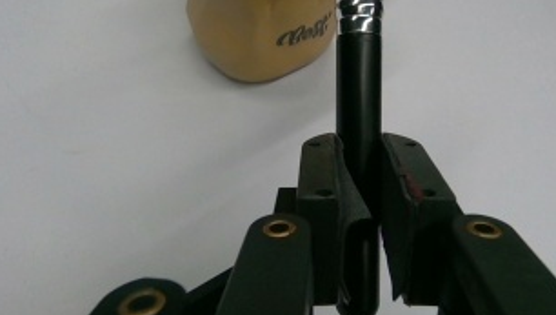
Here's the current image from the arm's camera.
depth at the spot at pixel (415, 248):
7cm
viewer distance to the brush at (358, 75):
9cm
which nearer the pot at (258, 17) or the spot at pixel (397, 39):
the pot at (258, 17)
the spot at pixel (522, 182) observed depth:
20cm
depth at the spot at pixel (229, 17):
19cm
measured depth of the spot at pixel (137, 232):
17cm
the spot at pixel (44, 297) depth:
16cm
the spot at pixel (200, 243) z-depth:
17cm
